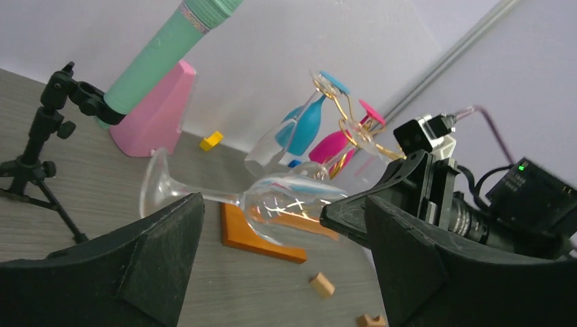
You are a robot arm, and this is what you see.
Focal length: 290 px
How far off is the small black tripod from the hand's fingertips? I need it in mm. I'd put it at 367mm.
